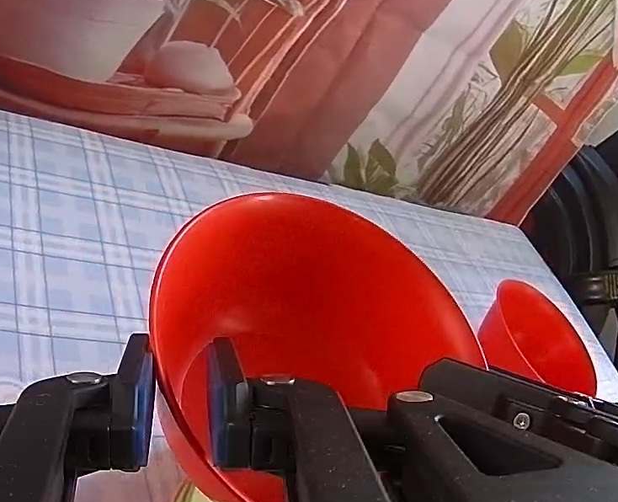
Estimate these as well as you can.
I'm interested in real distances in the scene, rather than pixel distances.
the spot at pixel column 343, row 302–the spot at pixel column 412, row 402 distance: 12.4cm
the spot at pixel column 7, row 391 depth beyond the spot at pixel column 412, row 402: 12.5cm
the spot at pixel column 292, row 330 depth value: 21.8cm
